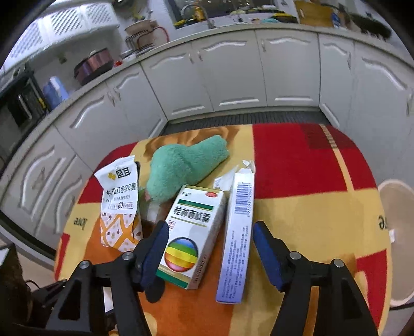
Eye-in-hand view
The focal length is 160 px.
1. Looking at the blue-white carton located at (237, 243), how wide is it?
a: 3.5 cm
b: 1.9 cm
b
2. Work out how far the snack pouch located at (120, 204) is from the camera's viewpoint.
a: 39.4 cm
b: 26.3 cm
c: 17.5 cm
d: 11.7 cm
c
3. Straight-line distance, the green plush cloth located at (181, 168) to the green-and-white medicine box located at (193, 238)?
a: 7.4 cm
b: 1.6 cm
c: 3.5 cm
a
